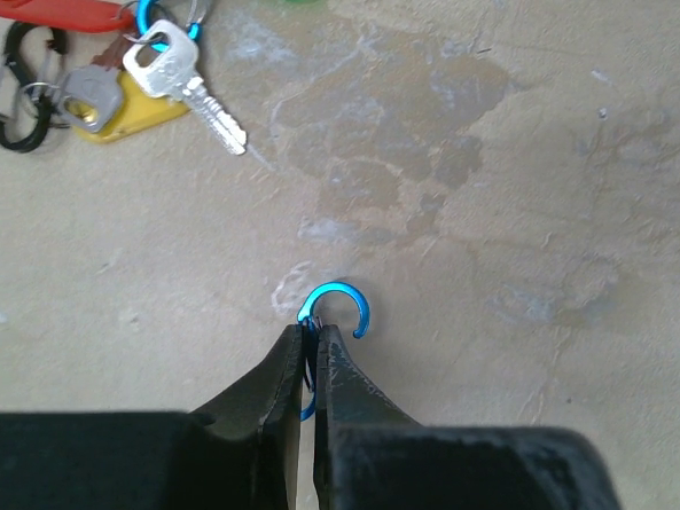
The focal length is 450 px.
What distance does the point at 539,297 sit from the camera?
0.507 feet

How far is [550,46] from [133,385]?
19.2 centimetres

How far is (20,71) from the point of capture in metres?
0.16

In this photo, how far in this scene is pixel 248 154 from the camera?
160 mm

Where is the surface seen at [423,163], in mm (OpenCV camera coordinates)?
(29, -32, 157)

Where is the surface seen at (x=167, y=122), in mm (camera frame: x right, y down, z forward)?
(-63, -48, 162)

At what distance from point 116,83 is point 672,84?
0.20 metres

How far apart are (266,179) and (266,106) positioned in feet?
0.09

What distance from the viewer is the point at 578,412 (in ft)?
0.50

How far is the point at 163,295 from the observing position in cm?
16.1

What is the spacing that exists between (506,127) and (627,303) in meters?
0.07

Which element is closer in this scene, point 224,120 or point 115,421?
point 115,421

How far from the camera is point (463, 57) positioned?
0.16 m

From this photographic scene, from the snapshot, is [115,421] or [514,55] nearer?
[115,421]

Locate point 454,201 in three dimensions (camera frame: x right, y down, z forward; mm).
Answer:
(40, -19, 156)

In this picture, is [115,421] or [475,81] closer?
[115,421]

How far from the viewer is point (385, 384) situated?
157mm

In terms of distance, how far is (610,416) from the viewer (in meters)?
0.15

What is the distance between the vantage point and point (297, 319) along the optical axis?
15.9 centimetres

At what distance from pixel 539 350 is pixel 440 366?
0.04 m

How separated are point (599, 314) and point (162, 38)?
0.598 ft
